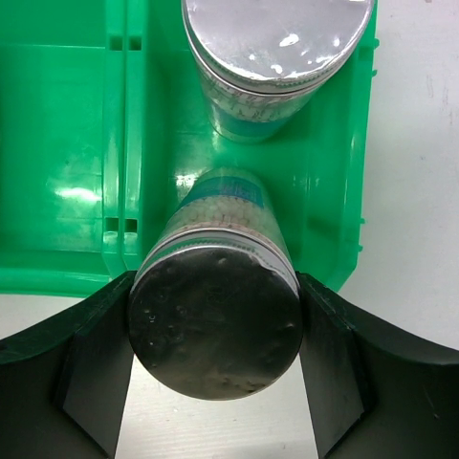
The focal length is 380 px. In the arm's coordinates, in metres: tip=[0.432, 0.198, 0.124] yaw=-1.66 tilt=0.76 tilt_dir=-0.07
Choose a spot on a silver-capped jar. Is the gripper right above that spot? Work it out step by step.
Silver-capped jar: at (215, 313)
Going straight down, the gripper lands at: (215, 280)
Offset right in the image ≈ 0.001 m
Offset up in the image ≈ -0.001 m
Image right, in the arm's axes = (cos(yaw), sin(yaw)) = (cos(-1.66), sin(-1.66)) = (-0.089, -0.996)
Image up, in the arm's axes = (-sin(yaw), cos(yaw)) = (0.996, -0.089)
Move = offset right × image right + offset up × image up = 0.001 × (-0.089, -0.996) + (-0.001) × (0.996, -0.089) = (-0.001, -0.001) m
Goal = tip + move = (0.432, 0.198) + (-0.001, -0.001) = (0.431, 0.197) m
Distance to move = √((-0.001)² + (-0.001)²) = 0.001 m
Lined up (within 0.02 m)? 0.001 < 0.02, so yes
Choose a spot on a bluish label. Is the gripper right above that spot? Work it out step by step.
Bluish label: at (234, 186)
Going straight down, the gripper lands at: (215, 280)
Offset right in the image ≈ 0.008 m
Offset up in the image ≈ 0.038 m
Image right, in the arm's axes = (cos(yaw), sin(yaw)) = (cos(-1.66), sin(-1.66)) = (-0.089, -0.996)
Image up, in the arm's axes = (-sin(yaw), cos(yaw)) = (0.996, -0.089)
Move = offset right × image right + offset up × image up = 0.008 × (-0.089, -0.996) + 0.038 × (0.996, -0.089) = (0.037, -0.011) m
Goal = tip + move = (0.432, 0.198) + (0.037, -0.011) = (0.469, 0.187) m
Distance to move = √(0.037² + (-0.011)²) = 0.039 m
Lined up (within 0.02 m)? 0.039 ≥ 0.02, so no
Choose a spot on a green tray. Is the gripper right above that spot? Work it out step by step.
Green tray: at (64, 136)
Going straight down, the gripper lands at: (215, 280)
Offset right in the image ≈ -0.109 m
Offset up in the image ≈ 0.076 m
Image right, in the arm's axes = (cos(yaw), sin(yaw)) = (cos(-1.66), sin(-1.66)) = (-0.089, -0.996)
Image up, in the arm's axes = (-sin(yaw), cos(yaw)) = (0.996, -0.089)
Move = offset right × image right + offset up × image up = -0.109 × (-0.089, -0.996) + 0.076 × (0.996, -0.089) = (0.085, 0.102) m
Goal = tip + move = (0.432, 0.198) + (0.085, 0.102) = (0.517, 0.300) m
Distance to move = √(0.085² + 0.102²) = 0.133 m
Lined up (within 0.02 m)? 0.133 ≥ 0.02, so no
